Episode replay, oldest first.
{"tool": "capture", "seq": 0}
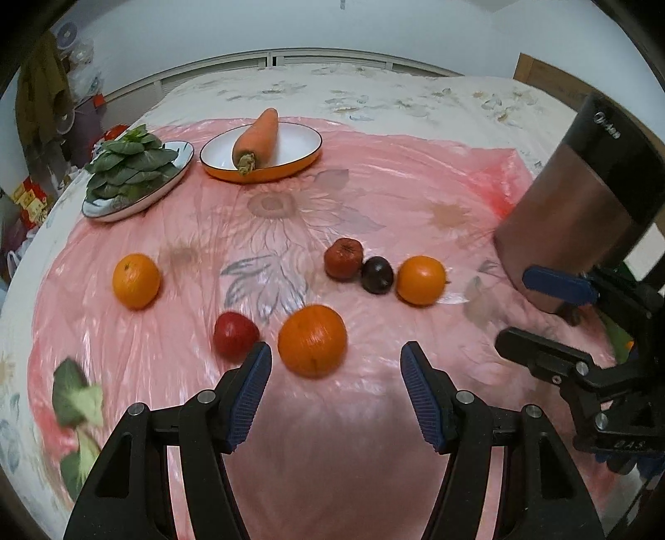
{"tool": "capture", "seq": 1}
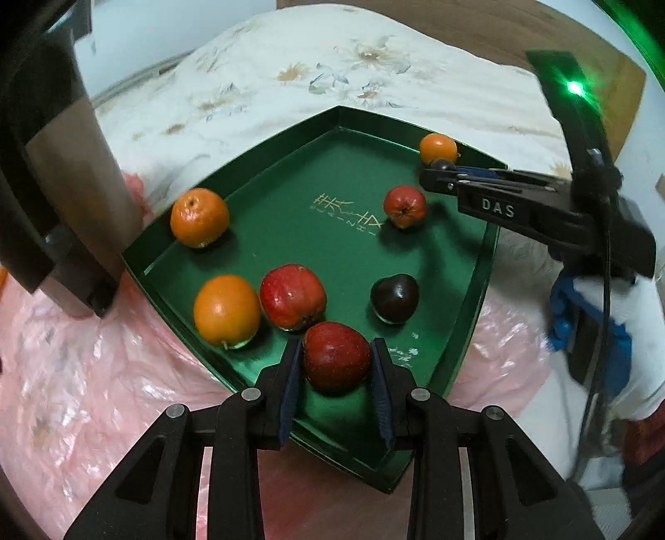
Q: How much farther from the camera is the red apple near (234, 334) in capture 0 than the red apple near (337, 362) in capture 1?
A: 4.5 centimeters
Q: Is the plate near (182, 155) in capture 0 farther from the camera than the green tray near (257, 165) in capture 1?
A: yes
